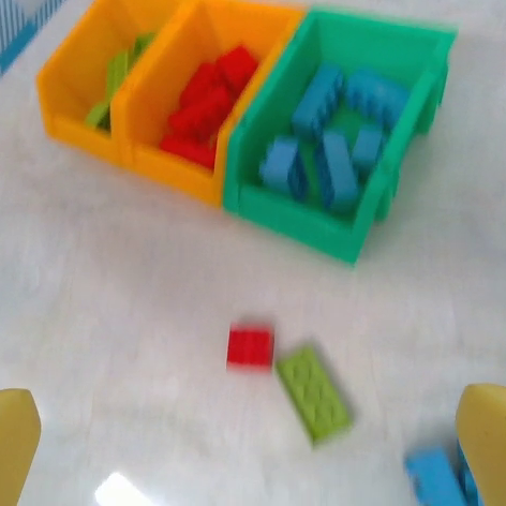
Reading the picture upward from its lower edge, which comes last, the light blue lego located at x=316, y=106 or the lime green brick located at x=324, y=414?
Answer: the light blue lego
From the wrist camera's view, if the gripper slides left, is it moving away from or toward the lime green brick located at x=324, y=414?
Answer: away from
